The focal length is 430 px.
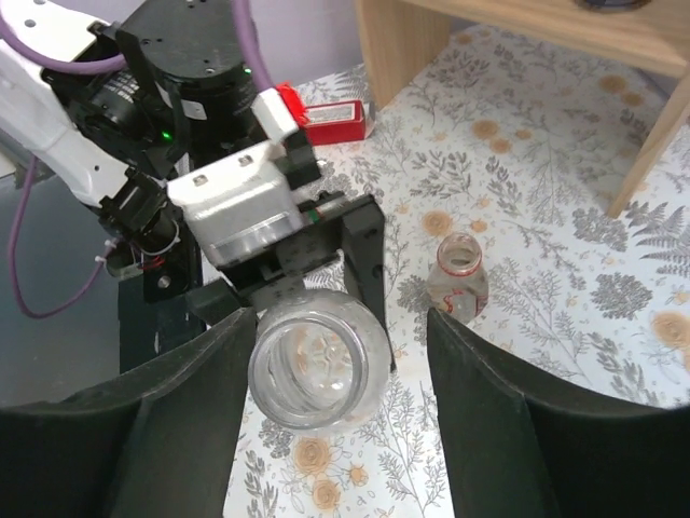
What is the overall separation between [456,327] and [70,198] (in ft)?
2.71

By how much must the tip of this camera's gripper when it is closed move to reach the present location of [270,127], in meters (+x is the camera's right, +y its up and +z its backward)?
(-0.029, 0.073, -0.019)

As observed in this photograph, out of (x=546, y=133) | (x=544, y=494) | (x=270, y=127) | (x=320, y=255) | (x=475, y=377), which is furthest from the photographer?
(x=546, y=133)

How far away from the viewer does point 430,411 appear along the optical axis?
45.9 centimetres

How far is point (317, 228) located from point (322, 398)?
8.6 centimetres

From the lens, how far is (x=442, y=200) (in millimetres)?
588

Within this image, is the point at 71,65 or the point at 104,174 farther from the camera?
the point at 104,174

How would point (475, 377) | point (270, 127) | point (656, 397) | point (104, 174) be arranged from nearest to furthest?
point (475, 377)
point (270, 127)
point (656, 397)
point (104, 174)

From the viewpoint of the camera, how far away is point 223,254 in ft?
0.57

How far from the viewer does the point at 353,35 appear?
768 millimetres

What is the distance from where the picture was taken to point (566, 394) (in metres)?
0.08

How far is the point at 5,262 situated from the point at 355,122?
62.5 centimetres

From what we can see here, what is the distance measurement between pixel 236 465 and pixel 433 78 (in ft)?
2.13

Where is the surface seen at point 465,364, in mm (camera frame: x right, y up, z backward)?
(29, -24, -103)

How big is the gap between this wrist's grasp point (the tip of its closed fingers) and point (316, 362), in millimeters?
57

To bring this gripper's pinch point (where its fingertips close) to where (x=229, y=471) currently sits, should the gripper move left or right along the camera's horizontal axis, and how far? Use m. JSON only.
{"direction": "left", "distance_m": 0.031}

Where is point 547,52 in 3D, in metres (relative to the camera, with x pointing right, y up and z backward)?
(0.332, 0.347, -0.689)

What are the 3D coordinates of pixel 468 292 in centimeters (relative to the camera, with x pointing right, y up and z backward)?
(13.2, -3.1, -45.4)

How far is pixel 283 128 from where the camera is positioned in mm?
162

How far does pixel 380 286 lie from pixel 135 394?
0.19 meters

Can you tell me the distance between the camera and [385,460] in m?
0.44

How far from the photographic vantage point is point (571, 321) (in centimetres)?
47.4

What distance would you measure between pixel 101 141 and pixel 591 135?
60.4 centimetres

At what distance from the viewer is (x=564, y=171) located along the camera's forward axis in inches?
22.51

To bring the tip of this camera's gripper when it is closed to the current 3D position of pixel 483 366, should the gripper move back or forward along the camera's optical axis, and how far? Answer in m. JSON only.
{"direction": "back", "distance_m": 0.057}

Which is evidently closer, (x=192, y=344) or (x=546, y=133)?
(x=192, y=344)

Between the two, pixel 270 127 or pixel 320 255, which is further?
pixel 320 255
